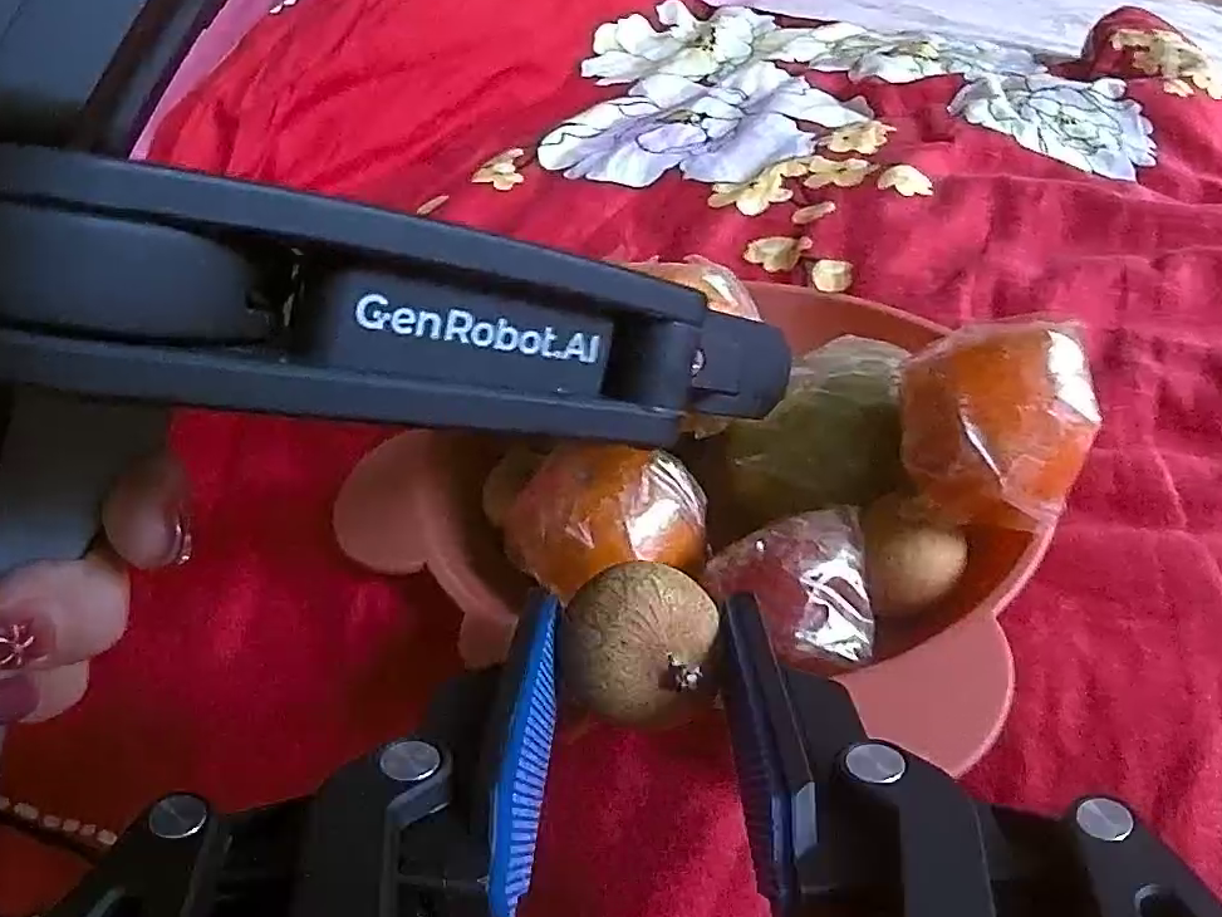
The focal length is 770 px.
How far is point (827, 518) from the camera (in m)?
0.14
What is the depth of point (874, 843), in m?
0.07
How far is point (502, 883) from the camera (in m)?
0.07
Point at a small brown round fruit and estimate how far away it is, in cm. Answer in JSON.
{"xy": [642, 657], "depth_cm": 10.5}
